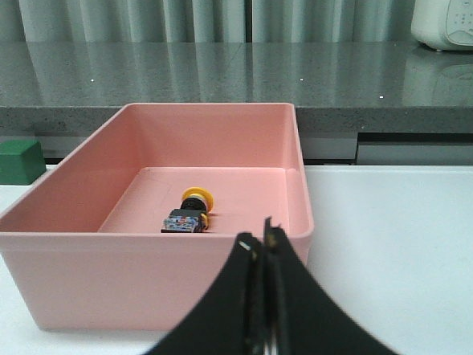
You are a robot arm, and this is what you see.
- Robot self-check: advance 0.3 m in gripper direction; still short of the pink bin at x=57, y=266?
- no
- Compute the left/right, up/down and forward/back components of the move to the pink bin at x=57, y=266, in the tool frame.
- left: 15.0 cm, then down: 11.1 cm, then forward: 14.8 cm
